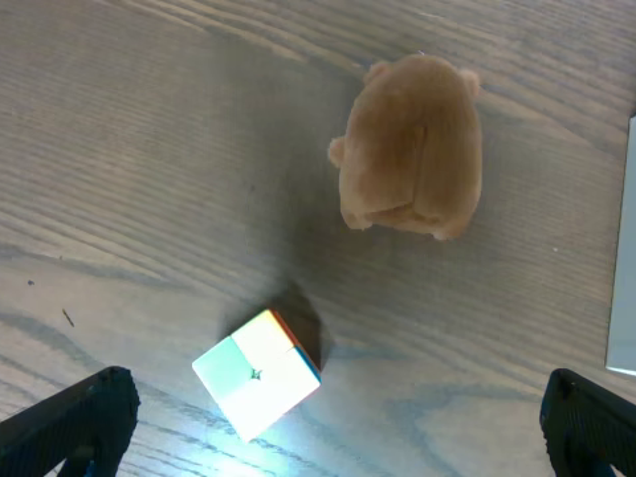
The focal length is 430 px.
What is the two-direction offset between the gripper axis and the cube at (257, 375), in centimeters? left 3.9 cm / down 9.0 cm
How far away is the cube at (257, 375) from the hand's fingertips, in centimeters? 13.9 cm
